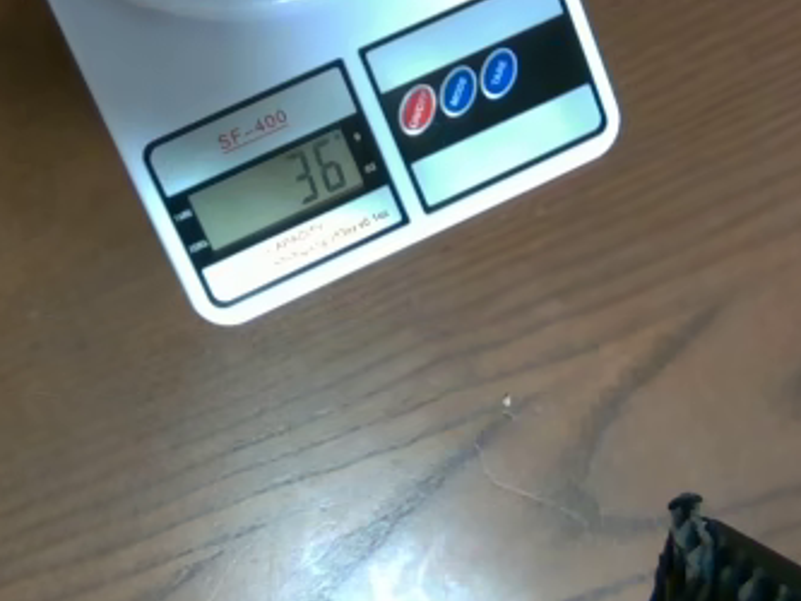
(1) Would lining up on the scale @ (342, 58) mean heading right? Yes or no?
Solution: Yes
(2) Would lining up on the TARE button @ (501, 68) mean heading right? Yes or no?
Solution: Yes
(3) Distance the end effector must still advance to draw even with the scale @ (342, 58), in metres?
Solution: 0.174
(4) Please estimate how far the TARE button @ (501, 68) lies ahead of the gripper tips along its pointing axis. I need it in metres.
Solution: 0.181
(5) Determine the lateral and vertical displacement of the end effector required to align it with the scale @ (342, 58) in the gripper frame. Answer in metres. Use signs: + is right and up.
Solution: [0.014, 0.030]
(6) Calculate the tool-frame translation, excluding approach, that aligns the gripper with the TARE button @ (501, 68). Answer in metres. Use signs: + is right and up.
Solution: [0.064, 0.026]
